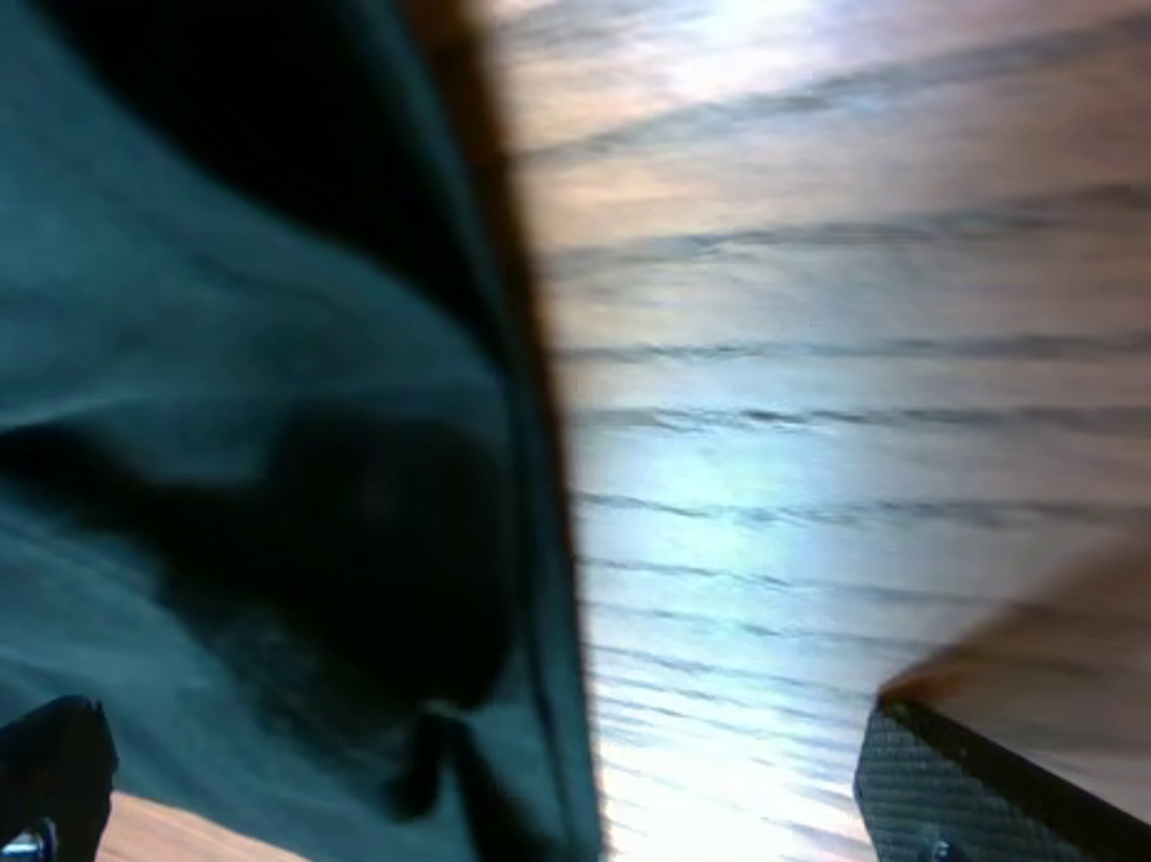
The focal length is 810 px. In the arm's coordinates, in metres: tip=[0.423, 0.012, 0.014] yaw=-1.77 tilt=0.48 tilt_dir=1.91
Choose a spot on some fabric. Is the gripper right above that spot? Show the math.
Fabric: pixel (125, 444)
Spot straight below the gripper: (547, 617)
Gap right in the picture ≈ -0.069 m
Gap up in the picture ≈ 0.009 m
Picture right, in the arm's axes = (cos(yaw), sin(yaw)) = (cos(-1.77), sin(-1.77)) = (-0.198, -0.980)
Picture up, in the arm's axes = (-sin(yaw), cos(yaw)) = (0.980, -0.198)
Move = gap right × picture right + gap up × picture up = -0.069 × (-0.198, -0.980) + 0.009 × (0.980, -0.198) = (0.022, 0.066) m
Target = tip + move = (0.423, 0.012) + (0.022, 0.066) = (0.445, 0.078) m
Length of the move = √(0.022² + 0.066²) = 0.070 m
Lined up (within 0.02 m)? 0.070 ≥ 0.02, so no
